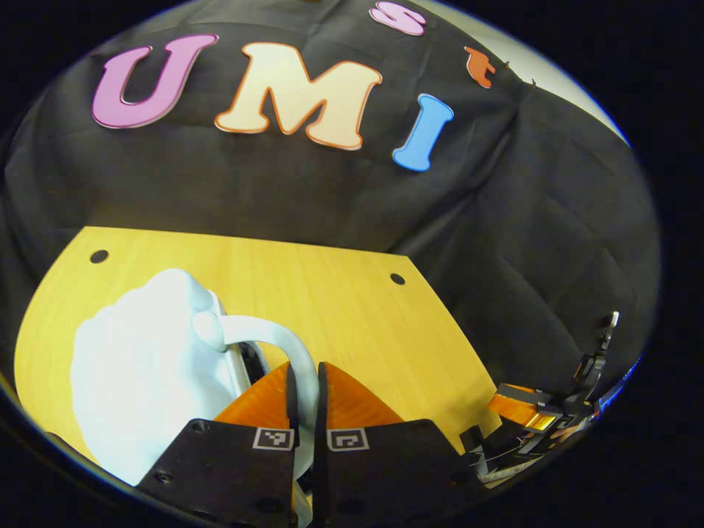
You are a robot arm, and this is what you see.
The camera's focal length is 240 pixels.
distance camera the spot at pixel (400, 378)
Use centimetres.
around 41.6 centimetres
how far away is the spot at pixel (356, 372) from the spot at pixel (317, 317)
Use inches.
around 6.0 inches
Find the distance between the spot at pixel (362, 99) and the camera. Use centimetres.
around 41.9 centimetres
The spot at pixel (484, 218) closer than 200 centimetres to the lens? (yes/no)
yes
